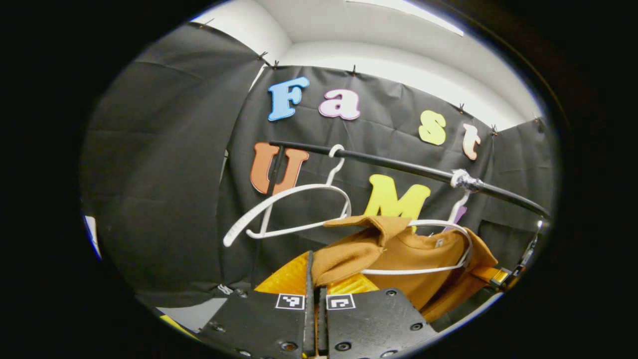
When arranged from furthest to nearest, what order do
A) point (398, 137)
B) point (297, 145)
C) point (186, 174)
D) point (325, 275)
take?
point (398, 137) > point (186, 174) > point (297, 145) > point (325, 275)

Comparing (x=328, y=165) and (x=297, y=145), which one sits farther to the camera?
(x=328, y=165)

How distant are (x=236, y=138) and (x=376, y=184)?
776 millimetres

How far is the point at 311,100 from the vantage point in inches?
31.16

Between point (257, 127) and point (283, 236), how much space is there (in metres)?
0.685

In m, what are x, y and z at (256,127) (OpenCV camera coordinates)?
(-0.349, -0.341, 0.794)

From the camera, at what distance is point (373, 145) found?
0.725 m

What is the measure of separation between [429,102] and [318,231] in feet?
3.370

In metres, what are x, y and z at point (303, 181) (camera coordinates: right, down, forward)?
(-0.075, -0.001, 0.764)

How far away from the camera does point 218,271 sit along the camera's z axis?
69.1 cm

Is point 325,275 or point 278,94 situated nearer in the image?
point 325,275

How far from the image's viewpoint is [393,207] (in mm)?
671

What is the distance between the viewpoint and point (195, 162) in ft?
1.925

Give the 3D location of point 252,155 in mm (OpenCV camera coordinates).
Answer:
(-355, -156, 787)

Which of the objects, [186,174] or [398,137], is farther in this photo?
[398,137]

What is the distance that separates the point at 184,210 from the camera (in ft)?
1.796

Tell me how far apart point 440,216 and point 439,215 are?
0.013 meters

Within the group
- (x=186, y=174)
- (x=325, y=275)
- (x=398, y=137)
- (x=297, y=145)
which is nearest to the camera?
(x=325, y=275)

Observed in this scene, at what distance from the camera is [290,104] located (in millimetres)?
808

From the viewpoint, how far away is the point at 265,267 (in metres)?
0.790

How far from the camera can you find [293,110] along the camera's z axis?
2.598 ft

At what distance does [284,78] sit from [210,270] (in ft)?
4.845

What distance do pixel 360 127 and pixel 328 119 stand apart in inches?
6.91
